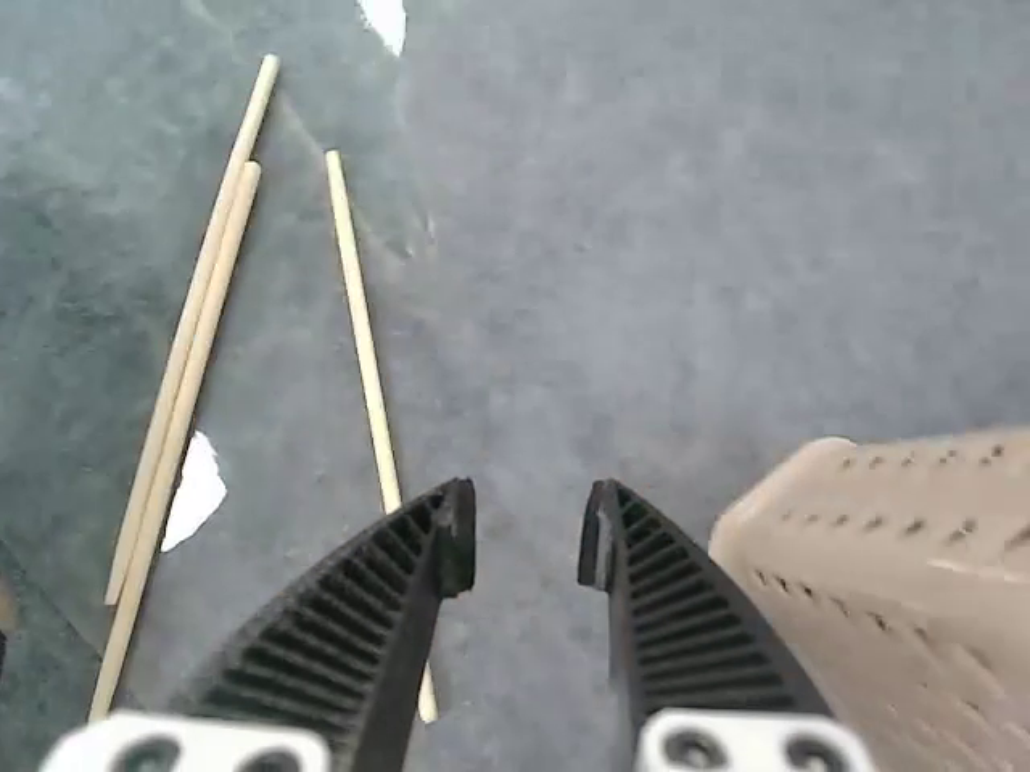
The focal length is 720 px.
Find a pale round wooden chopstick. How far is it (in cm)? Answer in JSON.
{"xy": [242, 151], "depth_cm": 26.0}
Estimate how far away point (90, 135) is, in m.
0.258
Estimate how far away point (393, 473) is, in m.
0.248
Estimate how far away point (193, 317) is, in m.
0.249
